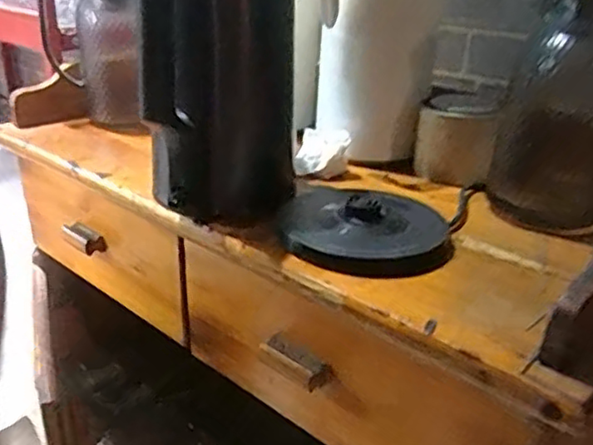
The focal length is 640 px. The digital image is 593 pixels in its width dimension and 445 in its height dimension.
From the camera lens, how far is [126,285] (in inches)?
29.74

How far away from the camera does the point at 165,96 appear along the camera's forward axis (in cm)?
54.0

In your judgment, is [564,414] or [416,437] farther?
[416,437]

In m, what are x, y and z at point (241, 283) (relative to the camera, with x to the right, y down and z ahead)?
(-0.053, 0.058, 0.599)

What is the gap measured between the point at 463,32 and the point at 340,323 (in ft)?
1.463

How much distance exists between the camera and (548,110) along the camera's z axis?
2.146 ft

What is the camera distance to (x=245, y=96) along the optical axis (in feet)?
1.918

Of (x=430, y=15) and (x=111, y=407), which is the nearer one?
(x=430, y=15)

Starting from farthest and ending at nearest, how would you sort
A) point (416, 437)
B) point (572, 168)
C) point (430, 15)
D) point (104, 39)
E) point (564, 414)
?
point (104, 39) → point (430, 15) → point (572, 168) → point (416, 437) → point (564, 414)

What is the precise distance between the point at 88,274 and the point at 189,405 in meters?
0.270

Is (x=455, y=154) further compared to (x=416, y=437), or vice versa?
(x=455, y=154)

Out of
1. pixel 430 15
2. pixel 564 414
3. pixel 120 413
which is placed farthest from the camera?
pixel 120 413

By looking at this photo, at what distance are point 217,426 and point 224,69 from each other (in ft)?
1.849

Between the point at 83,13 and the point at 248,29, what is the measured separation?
14.44 inches

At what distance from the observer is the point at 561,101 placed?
0.638m

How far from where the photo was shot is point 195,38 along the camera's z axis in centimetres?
53.3

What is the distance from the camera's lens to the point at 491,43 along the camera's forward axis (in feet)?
2.529

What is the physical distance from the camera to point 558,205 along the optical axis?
2.313 ft

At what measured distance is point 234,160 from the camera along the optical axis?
1.927 feet

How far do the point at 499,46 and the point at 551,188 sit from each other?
18.3 centimetres

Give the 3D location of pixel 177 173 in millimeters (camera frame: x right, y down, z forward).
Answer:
(-108, -44, 572)

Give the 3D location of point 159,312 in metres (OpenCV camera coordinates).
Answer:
(-0.157, 0.103, 0.717)

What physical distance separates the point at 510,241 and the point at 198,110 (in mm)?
301
